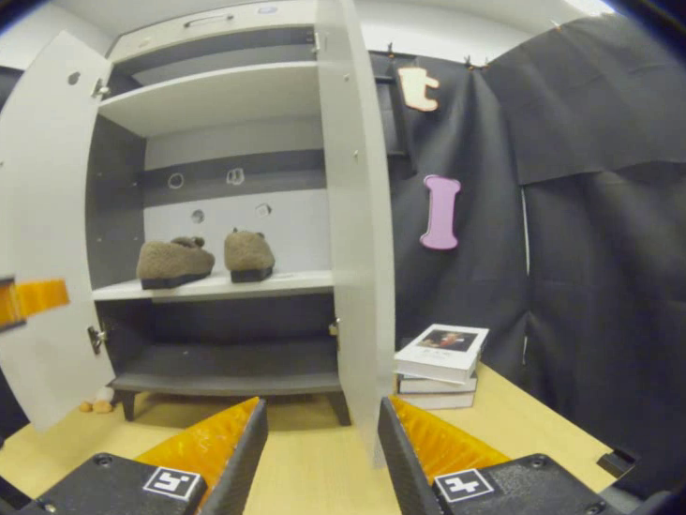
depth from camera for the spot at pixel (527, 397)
51.0 cm
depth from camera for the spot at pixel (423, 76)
102.8 cm
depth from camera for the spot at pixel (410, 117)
101.4 cm
